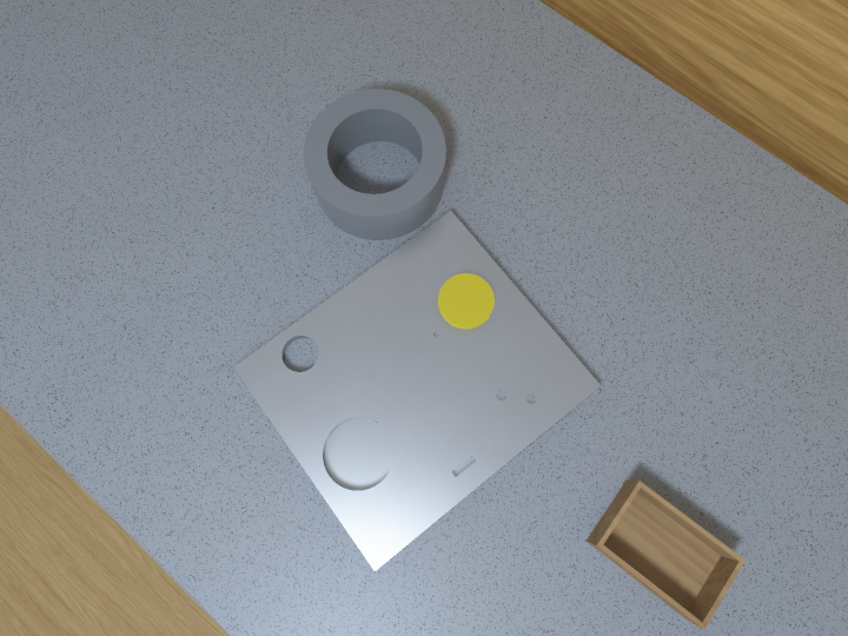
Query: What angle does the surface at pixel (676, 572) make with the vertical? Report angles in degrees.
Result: 90
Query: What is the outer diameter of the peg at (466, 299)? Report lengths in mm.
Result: 45
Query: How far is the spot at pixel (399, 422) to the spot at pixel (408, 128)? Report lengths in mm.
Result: 239
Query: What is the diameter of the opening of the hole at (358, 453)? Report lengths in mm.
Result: 54
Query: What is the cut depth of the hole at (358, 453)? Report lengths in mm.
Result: 8
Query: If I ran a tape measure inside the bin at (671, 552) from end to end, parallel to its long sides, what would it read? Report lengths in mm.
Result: 80
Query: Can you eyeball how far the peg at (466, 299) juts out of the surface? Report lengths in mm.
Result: 7
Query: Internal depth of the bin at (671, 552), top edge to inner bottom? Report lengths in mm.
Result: 26
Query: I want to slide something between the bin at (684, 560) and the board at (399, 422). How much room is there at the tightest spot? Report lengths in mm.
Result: 65
